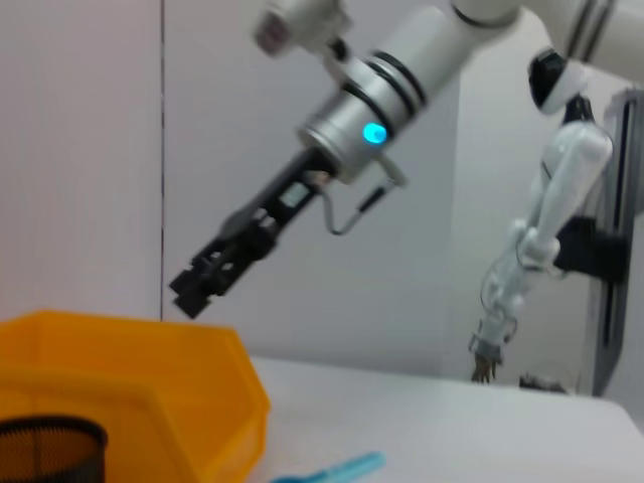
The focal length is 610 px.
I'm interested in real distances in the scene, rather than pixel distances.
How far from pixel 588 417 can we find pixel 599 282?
1406mm

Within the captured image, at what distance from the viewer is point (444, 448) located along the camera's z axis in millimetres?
573

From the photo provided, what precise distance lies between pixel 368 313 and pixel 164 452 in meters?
0.48

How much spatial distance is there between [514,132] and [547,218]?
2.172 ft

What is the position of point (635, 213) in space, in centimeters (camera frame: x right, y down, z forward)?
(94.0, -9.0, 181.7)

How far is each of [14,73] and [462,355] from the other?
7.062 ft

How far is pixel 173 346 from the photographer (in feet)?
1.65

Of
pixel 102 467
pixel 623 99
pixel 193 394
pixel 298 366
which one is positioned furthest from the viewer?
pixel 623 99

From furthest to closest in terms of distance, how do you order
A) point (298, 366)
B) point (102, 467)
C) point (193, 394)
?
point (298, 366)
point (193, 394)
point (102, 467)

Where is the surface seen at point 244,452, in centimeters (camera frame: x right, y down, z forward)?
(-5.2, 15.2, 45.0)

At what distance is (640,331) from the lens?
1854 millimetres

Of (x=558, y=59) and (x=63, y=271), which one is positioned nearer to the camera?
(x=63, y=271)

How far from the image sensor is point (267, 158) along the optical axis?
0.82m

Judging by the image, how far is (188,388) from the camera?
0.50 metres

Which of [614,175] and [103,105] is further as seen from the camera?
[614,175]

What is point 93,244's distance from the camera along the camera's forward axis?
2.306 ft

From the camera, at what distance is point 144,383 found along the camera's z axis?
0.37m

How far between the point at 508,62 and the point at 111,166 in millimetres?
1973

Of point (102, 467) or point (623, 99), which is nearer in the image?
point (102, 467)

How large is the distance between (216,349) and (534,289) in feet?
6.36

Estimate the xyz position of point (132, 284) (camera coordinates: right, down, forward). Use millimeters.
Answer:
(-237, 52, 798)

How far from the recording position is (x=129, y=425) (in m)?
0.38

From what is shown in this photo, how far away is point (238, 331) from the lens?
85.4cm
